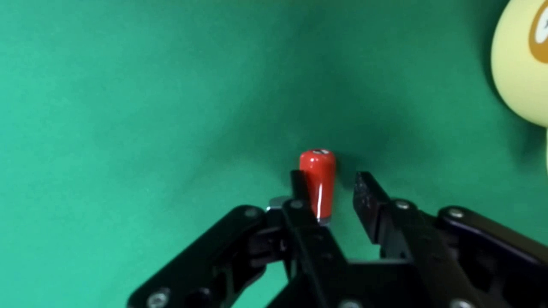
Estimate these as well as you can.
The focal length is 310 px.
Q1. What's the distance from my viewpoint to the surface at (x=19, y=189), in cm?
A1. Somewhere near 18.6 cm.

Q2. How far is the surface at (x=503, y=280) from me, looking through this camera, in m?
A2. Close to 0.102 m.

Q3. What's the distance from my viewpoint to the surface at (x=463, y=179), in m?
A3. 0.184 m or so.

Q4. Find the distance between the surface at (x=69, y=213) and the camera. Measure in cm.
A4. Looks like 19.0 cm.

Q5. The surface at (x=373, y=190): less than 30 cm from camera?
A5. yes

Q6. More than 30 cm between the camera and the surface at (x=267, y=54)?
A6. no

